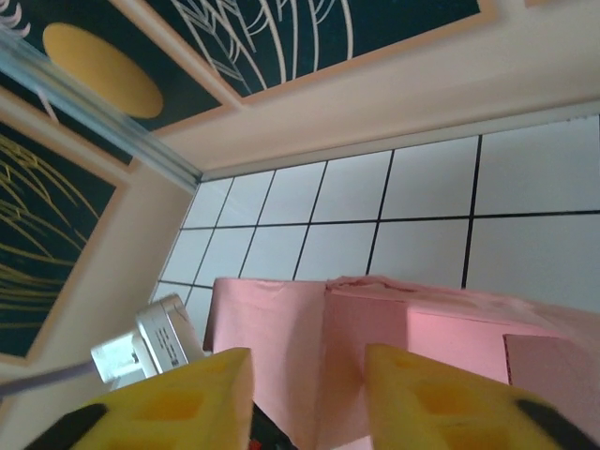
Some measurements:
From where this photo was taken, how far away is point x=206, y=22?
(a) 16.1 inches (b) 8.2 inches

(a)

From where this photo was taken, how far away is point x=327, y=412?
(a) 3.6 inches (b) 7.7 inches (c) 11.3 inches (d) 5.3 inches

(a)

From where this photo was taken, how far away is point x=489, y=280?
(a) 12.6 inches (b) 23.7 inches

(a)

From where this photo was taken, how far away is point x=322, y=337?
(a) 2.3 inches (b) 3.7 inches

(b)

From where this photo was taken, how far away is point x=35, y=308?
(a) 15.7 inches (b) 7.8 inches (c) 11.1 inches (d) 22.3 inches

(d)

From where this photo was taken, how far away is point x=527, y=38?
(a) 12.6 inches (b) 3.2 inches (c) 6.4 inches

(a)

